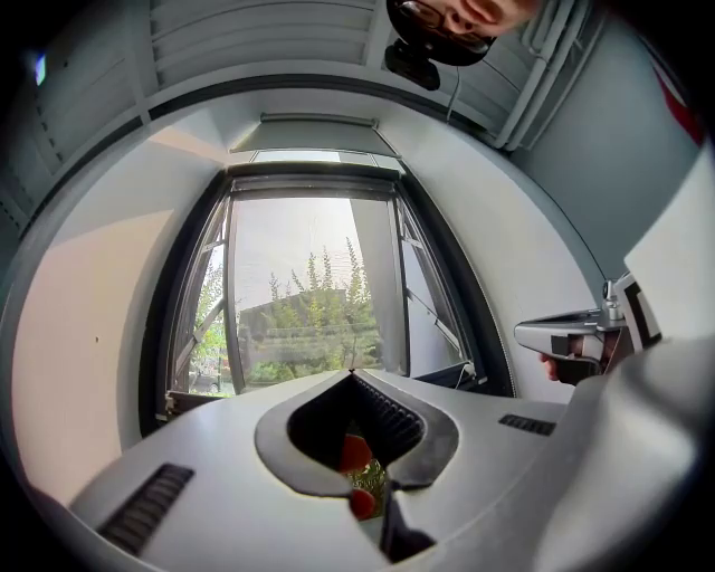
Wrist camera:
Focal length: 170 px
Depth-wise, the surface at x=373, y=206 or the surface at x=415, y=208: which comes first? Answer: The surface at x=415, y=208 is nearer.
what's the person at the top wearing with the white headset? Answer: the headgear is black, not white
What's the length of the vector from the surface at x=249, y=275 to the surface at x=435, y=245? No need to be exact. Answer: Roughly 65 cm in a straight line.
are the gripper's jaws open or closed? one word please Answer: open
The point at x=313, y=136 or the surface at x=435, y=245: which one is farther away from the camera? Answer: The point at x=313, y=136.
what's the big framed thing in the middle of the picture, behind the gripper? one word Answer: window
